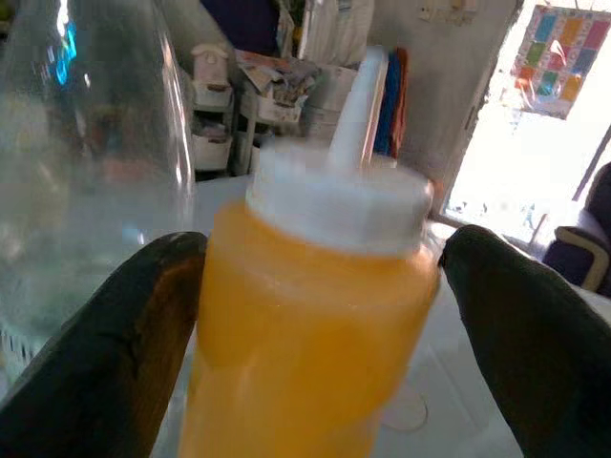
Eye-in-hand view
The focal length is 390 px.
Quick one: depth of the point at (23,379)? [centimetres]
5.6
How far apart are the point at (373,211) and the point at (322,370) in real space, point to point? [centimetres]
3.1
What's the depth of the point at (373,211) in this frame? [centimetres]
6.8
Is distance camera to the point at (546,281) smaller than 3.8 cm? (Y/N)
N
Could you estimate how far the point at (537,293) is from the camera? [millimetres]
69
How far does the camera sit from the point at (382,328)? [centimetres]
7.1
